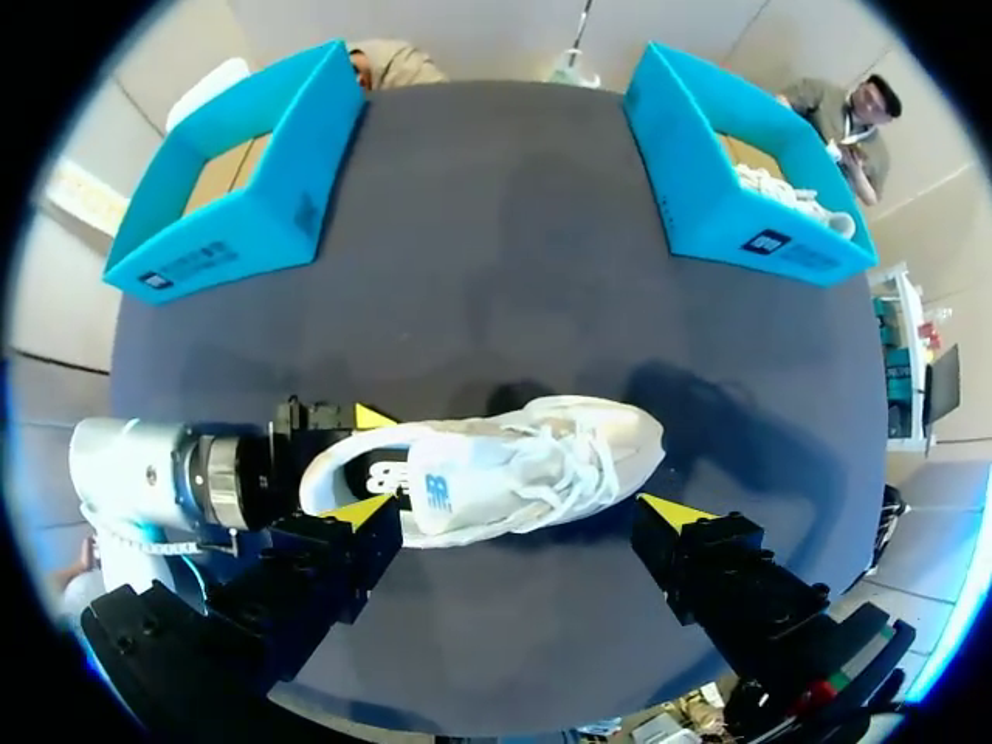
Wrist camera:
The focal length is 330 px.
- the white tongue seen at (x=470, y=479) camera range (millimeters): 200
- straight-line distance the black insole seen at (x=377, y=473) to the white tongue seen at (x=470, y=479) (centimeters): 9.4
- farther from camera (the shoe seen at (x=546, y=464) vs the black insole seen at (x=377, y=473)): black insole
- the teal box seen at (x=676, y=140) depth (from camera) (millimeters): 262
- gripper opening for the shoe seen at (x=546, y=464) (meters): 0.080
